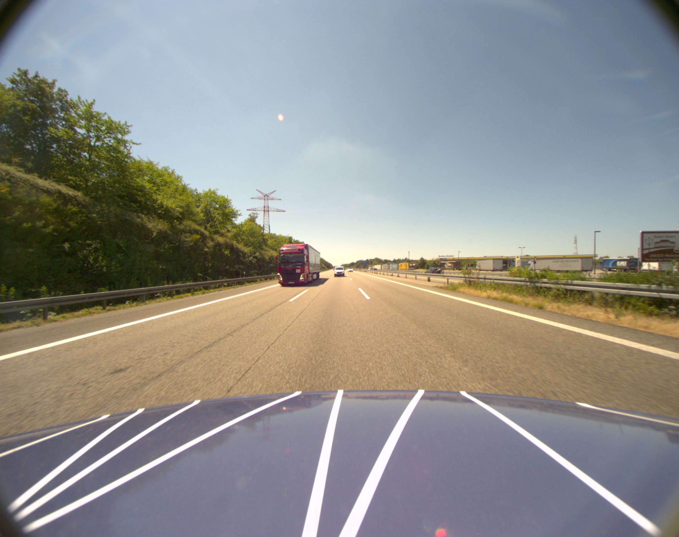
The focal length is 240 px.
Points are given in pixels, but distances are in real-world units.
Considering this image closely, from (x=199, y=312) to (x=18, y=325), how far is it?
5.76 meters

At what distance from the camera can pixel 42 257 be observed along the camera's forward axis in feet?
33.3

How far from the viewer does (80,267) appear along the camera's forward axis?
11180 millimetres

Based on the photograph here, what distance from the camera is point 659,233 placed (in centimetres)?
2146

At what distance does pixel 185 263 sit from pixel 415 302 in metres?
18.3

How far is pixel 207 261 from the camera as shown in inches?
897

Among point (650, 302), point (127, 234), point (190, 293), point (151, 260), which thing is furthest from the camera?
point (190, 293)

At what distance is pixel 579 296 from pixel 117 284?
21459 mm

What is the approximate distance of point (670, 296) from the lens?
5.78 meters

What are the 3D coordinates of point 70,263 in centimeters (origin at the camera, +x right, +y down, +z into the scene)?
(-1242, -37, 1095)

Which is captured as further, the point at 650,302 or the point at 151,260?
the point at 151,260

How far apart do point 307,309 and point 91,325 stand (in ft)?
23.0

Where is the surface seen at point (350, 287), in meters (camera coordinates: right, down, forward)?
(0.80, 1.32, 19.17)

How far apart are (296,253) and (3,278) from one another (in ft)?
49.6

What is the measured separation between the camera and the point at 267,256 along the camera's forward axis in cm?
4172

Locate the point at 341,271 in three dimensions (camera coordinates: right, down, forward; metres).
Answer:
(0.12, 0.11, 40.71)

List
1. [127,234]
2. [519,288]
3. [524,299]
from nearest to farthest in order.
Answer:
1. [524,299]
2. [519,288]
3. [127,234]

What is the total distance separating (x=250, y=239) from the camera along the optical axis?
1471 inches

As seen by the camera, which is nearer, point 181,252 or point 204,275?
point 181,252

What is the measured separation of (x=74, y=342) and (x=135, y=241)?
459 inches

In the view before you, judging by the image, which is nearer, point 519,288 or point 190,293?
point 519,288

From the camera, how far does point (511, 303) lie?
9.00m

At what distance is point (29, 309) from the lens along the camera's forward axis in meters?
7.53
